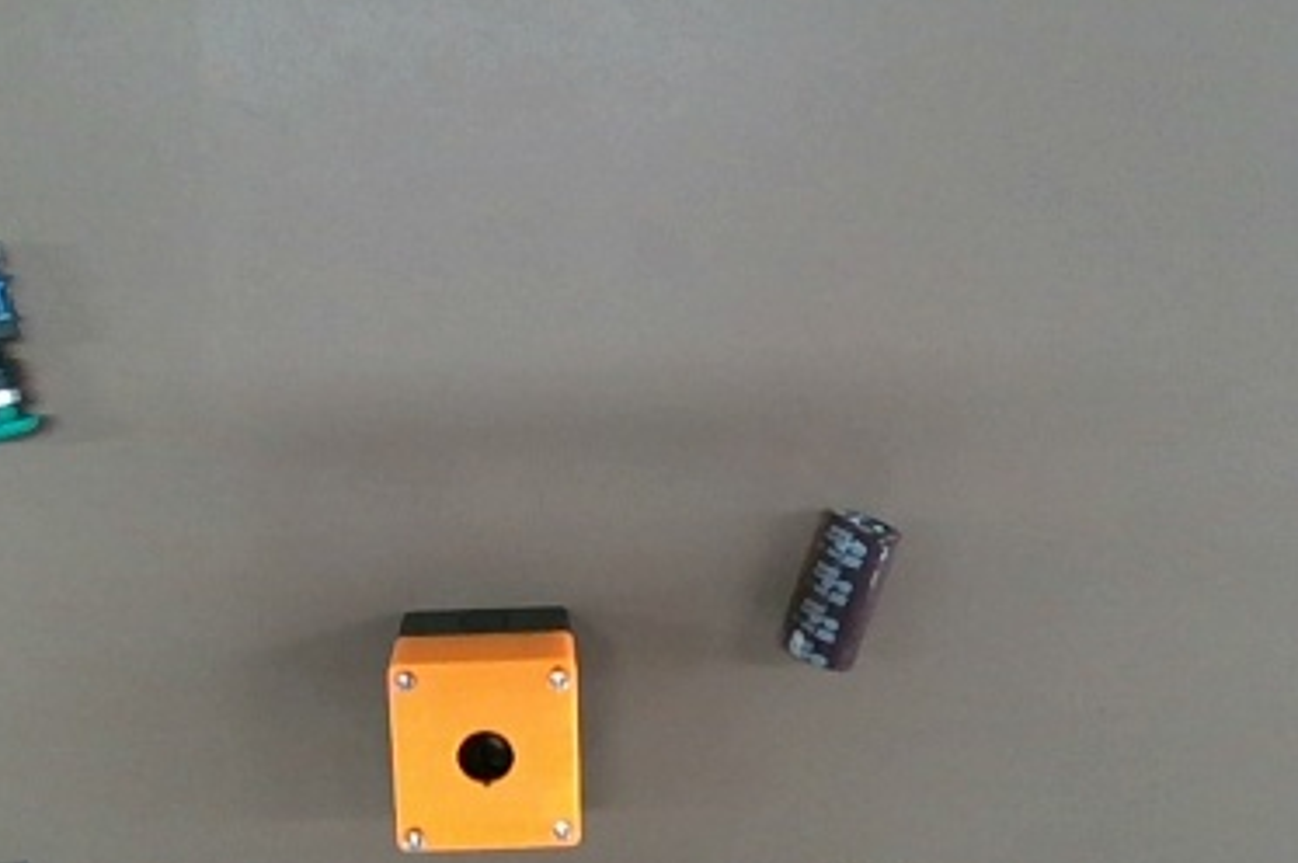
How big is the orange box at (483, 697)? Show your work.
Physical size ≈ 9.2 cm
Edge pixels: (480, 613), (489, 846)
Size in pixels = √((489 − 480)² + (846 − 613)²) = 233 px
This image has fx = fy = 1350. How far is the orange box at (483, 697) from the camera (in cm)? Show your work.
Depth = focal length × physical size / size in pixels = 1350 × 9.2 / 233 = 53.3 cm
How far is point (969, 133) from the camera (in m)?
0.536
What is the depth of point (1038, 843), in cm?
59.8
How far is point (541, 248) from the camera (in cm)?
54.3
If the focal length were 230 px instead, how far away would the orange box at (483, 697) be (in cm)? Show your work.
Depth = focal length × physical size / size in pixels = 230 × 9.2 / 233 = 9.1 cm
